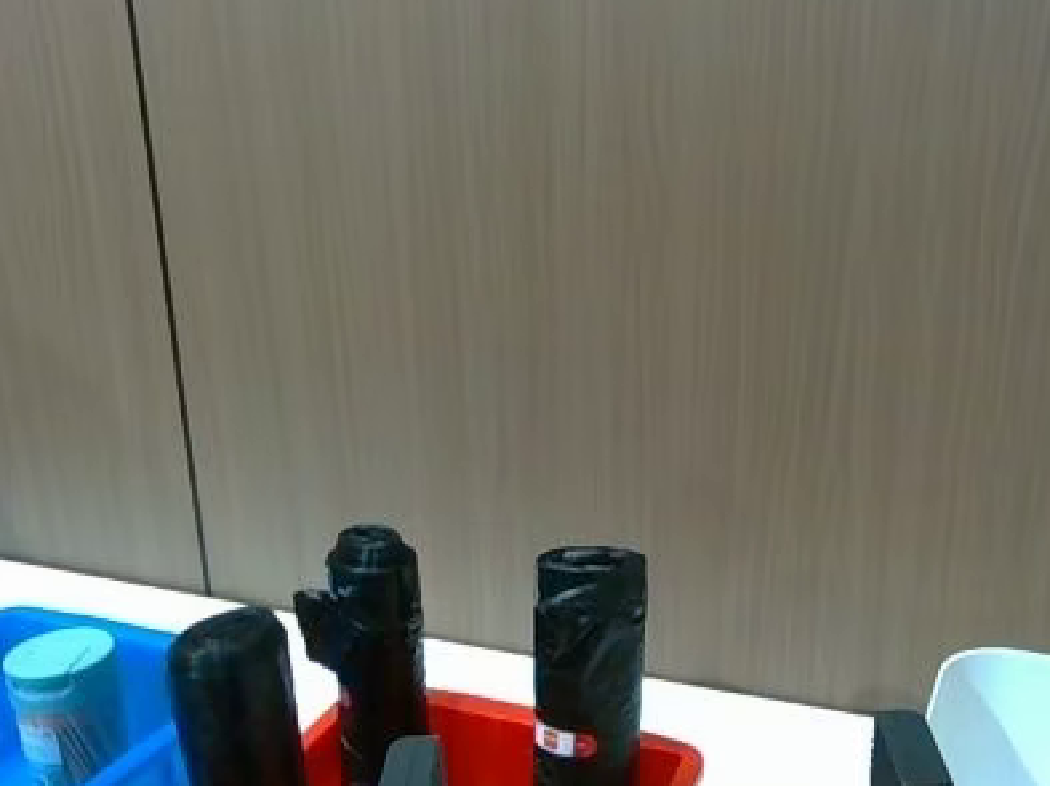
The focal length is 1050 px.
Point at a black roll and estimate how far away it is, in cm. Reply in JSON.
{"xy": [590, 614], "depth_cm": 41.5}
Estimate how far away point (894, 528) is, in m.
0.580
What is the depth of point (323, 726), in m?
0.479
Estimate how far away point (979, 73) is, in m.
0.489
